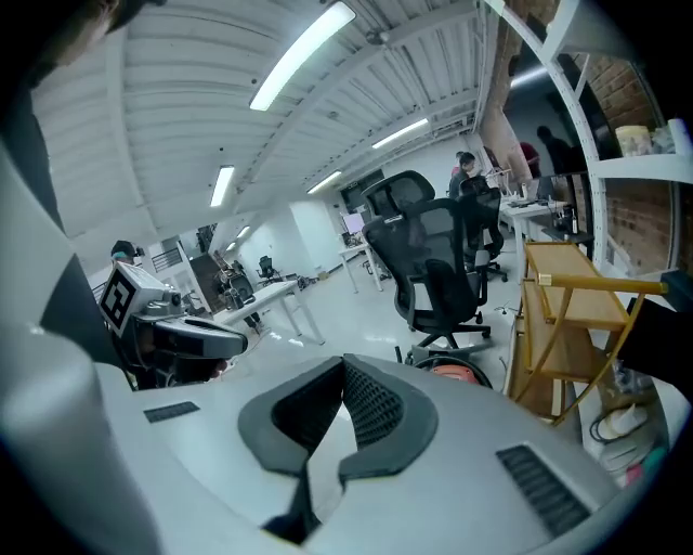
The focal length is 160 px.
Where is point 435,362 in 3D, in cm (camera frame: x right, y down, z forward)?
(37.4, 35.8, 56.9)

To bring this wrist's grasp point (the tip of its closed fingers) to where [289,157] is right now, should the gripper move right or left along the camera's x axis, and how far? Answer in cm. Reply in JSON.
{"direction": "left", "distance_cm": 109.3}

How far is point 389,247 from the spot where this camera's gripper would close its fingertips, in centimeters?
81.6

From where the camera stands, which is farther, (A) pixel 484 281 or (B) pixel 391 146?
(B) pixel 391 146

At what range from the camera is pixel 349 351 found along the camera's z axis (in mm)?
1494

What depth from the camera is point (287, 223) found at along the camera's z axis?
462.5cm

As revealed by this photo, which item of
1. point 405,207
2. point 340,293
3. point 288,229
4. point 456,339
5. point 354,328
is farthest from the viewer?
point 288,229

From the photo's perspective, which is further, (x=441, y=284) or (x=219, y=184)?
(x=219, y=184)

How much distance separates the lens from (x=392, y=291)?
2400mm

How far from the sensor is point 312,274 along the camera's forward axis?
482.7 cm

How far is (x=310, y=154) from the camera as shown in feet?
9.863

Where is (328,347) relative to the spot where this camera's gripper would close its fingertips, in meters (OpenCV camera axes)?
(-0.157, 0.731, 1.564)

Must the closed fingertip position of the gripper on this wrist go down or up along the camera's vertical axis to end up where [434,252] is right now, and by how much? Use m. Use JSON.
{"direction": "up", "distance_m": 0.158}

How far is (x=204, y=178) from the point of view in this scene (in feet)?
6.811

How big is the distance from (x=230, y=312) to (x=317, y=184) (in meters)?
3.818

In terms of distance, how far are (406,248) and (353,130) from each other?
3303 millimetres

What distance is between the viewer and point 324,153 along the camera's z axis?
3.195 meters

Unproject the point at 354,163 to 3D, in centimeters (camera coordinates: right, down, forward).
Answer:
(29.7, -307.7, 401.9)

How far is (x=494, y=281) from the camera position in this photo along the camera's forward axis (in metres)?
1.489

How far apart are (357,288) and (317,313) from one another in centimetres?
88.9

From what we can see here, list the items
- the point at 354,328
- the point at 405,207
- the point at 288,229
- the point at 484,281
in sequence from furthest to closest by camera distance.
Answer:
the point at 288,229 → the point at 354,328 → the point at 484,281 → the point at 405,207

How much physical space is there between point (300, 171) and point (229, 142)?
7.009 feet

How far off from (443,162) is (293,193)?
14.104 ft

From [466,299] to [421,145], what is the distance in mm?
4709

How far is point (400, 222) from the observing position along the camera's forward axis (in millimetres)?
711

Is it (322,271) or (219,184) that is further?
(322,271)

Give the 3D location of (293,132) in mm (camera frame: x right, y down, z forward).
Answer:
(-816, -2320, 2127)
